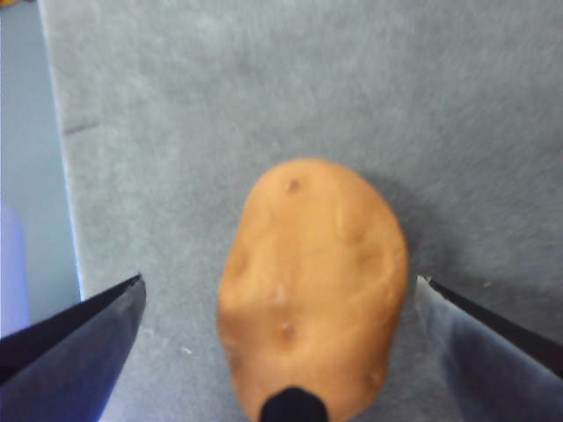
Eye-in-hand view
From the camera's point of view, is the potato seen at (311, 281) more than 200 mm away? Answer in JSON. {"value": false}
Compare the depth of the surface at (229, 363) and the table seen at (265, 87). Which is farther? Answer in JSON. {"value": "table seen at (265, 87)"}
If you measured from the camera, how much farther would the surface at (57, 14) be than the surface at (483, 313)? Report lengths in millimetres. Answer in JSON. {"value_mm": 122}
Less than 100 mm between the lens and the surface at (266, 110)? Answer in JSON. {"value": false}
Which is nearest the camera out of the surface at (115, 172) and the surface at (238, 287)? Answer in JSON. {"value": "surface at (238, 287)"}
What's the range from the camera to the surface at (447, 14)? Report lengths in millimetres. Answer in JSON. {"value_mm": 193}
